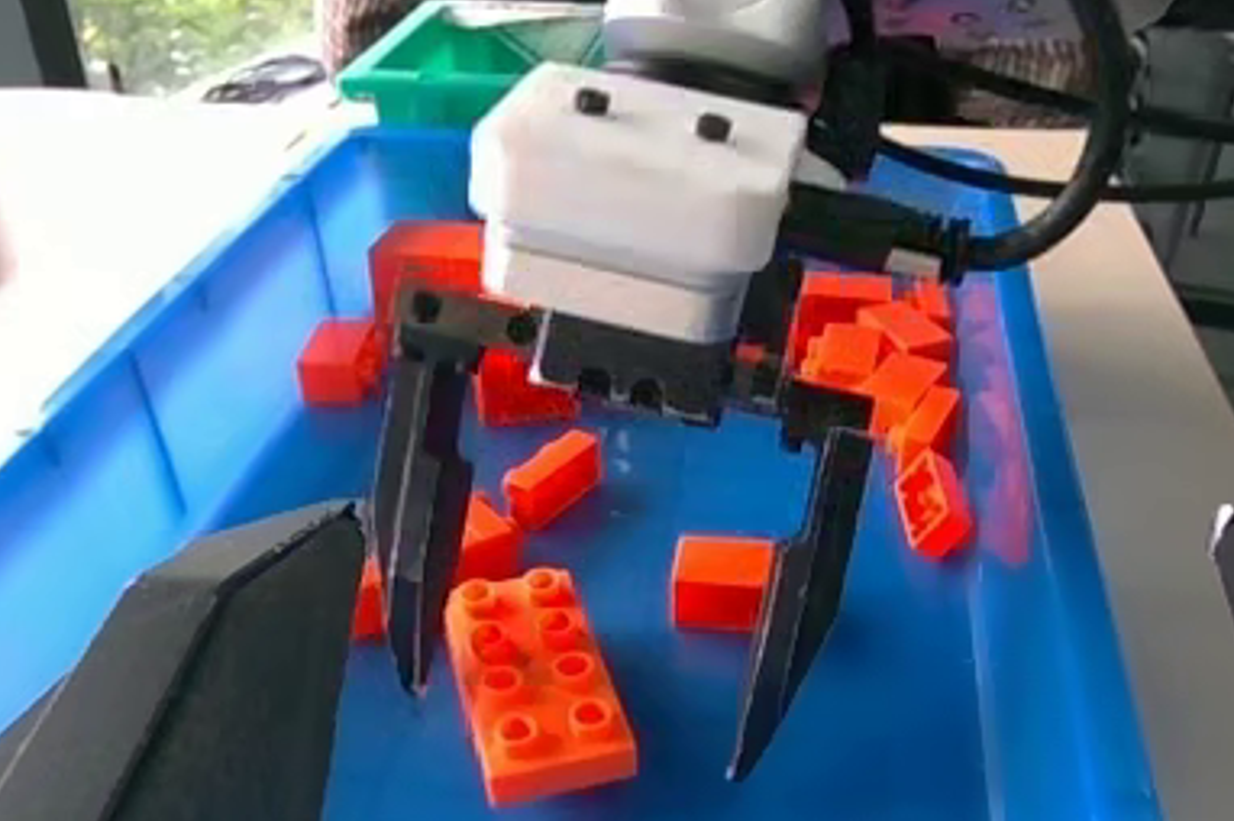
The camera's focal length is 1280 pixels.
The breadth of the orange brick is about 3 cm.
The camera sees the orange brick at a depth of 26 cm.
